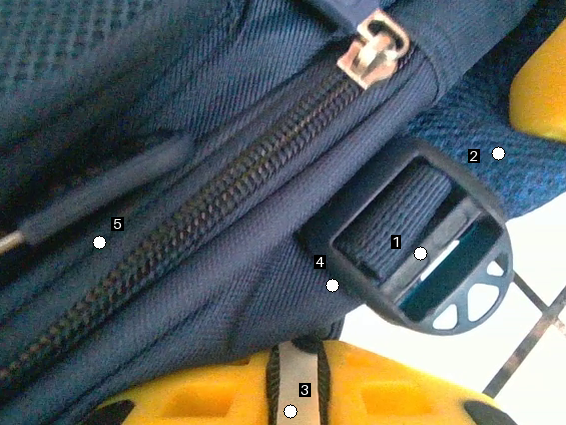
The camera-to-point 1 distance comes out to 7.3 centimeters.
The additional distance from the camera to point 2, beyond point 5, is 2.5 centimeters.
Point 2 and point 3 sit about 7.8 centimeters from each other.
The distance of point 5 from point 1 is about 5.6 centimeters.
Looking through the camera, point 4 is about 7.6 centimeters away.
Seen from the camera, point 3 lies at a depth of 9.5 centimeters.
